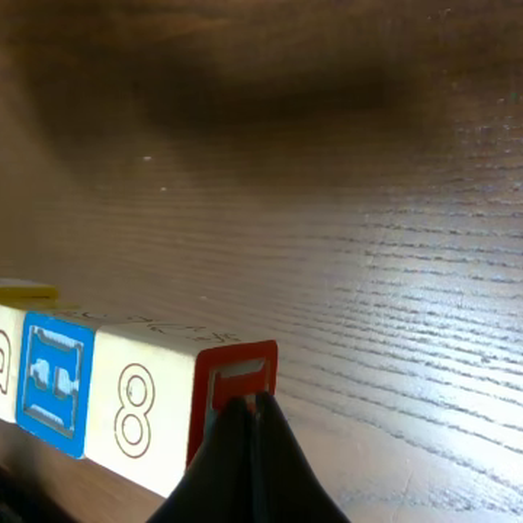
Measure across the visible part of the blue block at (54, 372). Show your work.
Actual size ~ 2.9 cm
Opposite edges: (48, 442), (60, 320)
Apparent size = sqrt((60 - 48)**2 + (442 - 320)**2) = 123 px
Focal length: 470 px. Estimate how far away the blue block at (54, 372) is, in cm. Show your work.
Depth = focal length * actual size / apparent size = 470 * 2.9 / 123 = 11.1 cm
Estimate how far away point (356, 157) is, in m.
0.170
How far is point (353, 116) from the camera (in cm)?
16.7
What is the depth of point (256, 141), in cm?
19.4
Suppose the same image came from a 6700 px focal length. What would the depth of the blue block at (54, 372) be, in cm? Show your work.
Depth = focal length * actual size / apparent size = 6700 * 2.9 / 123 = 158.0 cm
